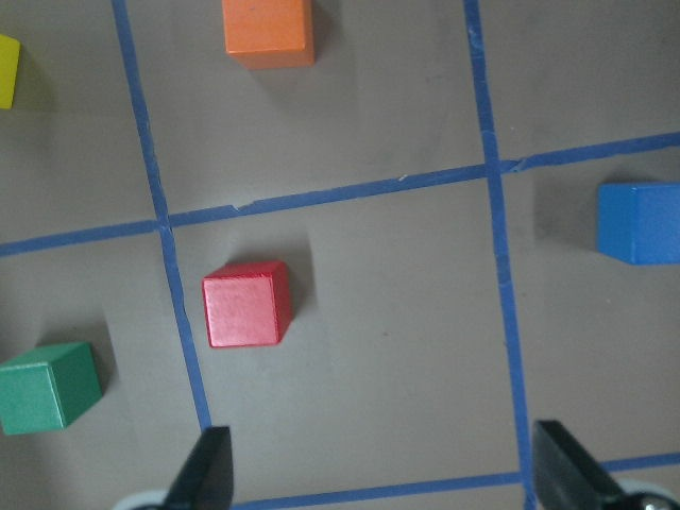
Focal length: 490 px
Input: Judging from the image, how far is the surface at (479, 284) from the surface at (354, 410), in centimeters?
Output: They're about 13.8 cm apart.
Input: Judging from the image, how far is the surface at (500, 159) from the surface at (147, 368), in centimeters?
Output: They're about 31.2 cm apart.
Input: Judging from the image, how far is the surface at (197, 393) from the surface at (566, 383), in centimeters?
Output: They're about 28.6 cm apart.
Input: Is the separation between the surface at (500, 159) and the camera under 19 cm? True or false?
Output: false
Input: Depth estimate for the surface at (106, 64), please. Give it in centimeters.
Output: Roughly 35.5 cm.
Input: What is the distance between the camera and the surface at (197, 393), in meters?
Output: Roughly 0.392 m.
